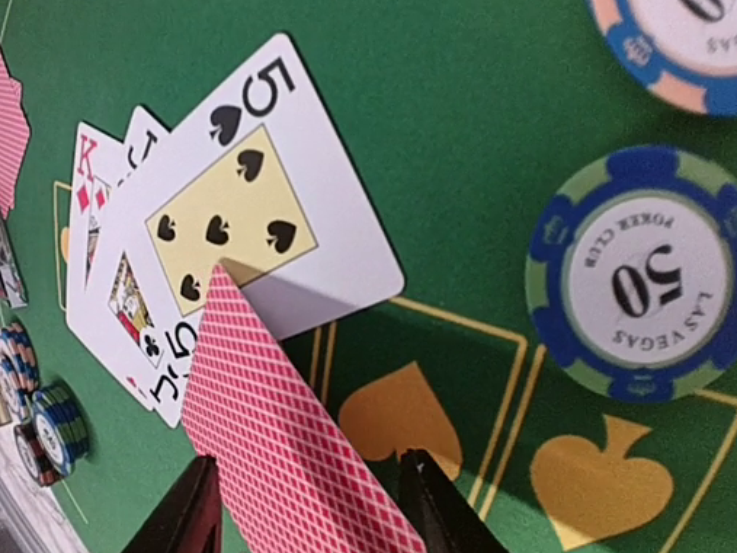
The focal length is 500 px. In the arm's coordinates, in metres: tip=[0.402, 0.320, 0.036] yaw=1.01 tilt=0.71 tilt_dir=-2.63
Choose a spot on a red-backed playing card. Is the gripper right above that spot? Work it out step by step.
Red-backed playing card: at (311, 511)
Spot straight below the gripper: (314, 476)
Offset right in the image ≈ -0.001 m
Offset up in the image ≈ -0.009 m
Image right, in the arm's axes = (cos(yaw), sin(yaw)) = (cos(1.01), sin(1.01)) = (0.532, 0.847)
Image up, in the arm's axes = (-sin(yaw), cos(yaw)) = (-0.847, 0.532)
Move = offset right × image right + offset up × image up = -0.001 × (0.532, 0.847) + (-0.009) × (-0.847, 0.532) = (0.007, -0.006) m
Target = tip + move = (0.402, 0.320) + (0.007, -0.006) = (0.409, 0.314) m
Length of the move = √(0.007² + (-0.006)²) = 0.009 m
Lined up (within 0.02 m)? 0.009 < 0.02, so yes
